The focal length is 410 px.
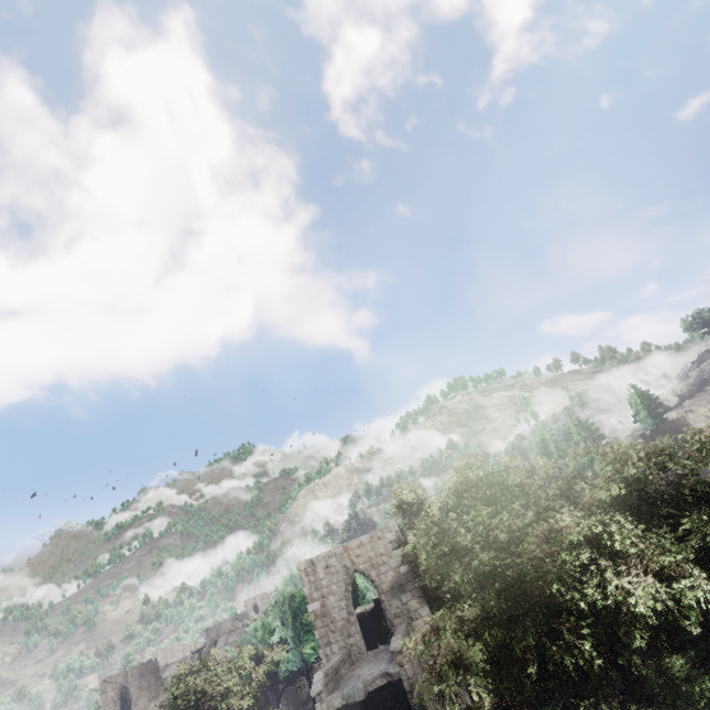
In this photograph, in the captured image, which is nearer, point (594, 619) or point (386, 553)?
point (594, 619)

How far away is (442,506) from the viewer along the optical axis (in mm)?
22768

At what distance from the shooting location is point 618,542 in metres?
8.25

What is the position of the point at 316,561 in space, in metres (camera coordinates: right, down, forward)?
(-2.20, 11.59, 23.07)

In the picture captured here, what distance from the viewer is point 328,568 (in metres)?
22.8

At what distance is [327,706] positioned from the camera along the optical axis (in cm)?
1558

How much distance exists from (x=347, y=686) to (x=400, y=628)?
412 centimetres

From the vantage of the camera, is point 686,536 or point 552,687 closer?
point 686,536

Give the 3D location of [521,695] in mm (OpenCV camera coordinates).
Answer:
(3849, 7881, 9608)

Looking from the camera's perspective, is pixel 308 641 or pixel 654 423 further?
pixel 654 423

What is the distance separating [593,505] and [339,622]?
1802cm

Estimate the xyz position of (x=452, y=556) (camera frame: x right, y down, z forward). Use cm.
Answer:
(239, 494, 1012)

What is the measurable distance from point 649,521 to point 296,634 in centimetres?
3044

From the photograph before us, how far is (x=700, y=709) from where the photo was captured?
7.54 metres

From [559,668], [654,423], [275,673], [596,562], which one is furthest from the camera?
[654,423]

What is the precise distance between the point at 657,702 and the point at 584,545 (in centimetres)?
287

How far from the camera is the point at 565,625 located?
8167 mm

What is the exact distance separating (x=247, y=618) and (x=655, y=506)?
87.5 metres

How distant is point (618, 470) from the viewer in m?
9.07

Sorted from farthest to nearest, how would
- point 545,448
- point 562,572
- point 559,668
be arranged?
1. point 545,448
2. point 559,668
3. point 562,572

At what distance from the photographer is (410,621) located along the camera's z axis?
69.3 ft

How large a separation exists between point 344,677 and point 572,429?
163ft

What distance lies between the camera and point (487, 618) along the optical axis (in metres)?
8.63
